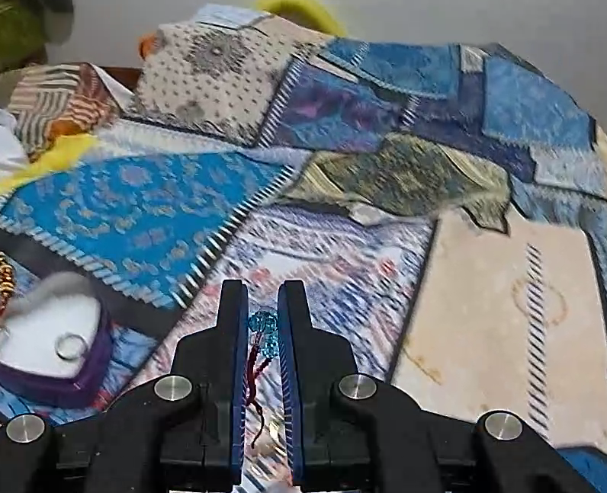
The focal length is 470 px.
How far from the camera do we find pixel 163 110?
2.162 feet

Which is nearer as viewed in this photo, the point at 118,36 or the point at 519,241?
the point at 519,241

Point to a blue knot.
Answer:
(263,334)

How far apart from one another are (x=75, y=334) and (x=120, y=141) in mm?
424

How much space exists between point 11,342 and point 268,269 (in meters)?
0.208

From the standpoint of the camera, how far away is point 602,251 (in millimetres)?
397

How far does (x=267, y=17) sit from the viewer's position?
82.3 cm

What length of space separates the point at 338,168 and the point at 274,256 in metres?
0.178

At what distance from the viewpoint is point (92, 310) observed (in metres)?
0.308

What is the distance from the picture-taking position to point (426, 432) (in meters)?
0.071

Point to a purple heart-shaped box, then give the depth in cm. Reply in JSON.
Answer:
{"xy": [52, 347], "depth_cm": 28.1}

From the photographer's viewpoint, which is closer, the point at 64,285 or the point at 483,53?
the point at 64,285

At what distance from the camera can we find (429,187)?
0.509 m

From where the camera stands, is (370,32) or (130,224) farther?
(370,32)

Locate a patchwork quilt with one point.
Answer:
(422, 210)

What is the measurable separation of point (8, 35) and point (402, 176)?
1.555 metres

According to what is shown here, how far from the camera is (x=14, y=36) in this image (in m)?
1.349

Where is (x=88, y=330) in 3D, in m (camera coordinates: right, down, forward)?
(-0.144, 0.061, 0.295)

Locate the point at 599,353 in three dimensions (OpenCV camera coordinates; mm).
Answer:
(226, 88, 302)

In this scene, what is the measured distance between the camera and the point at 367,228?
0.414m
